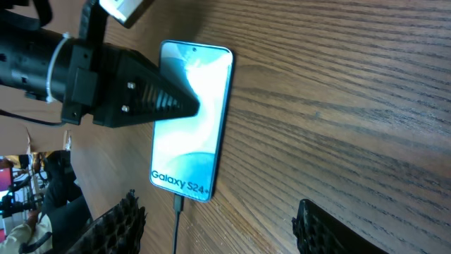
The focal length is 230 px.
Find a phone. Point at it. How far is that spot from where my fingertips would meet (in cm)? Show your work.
Where the fingertips would meet: pixel (223, 210), depth: about 9.5 cm
Phone: pixel (196, 64), depth: about 22.6 cm
Ahead = object depth - fingertip depth = 22.6 - 9.5 = 13.1 cm
Right of the fingertips: about -2.7 cm
Down from the fingertips: about -9.5 cm
Total distance = sqrt(ahead^2 + right^2 + down^2) = sqrt(13.1^2 + (-2.7)^2 + (-9.5)^2) = 16.4 cm
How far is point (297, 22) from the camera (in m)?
0.164
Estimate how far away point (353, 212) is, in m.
0.144
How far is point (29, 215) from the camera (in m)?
1.800
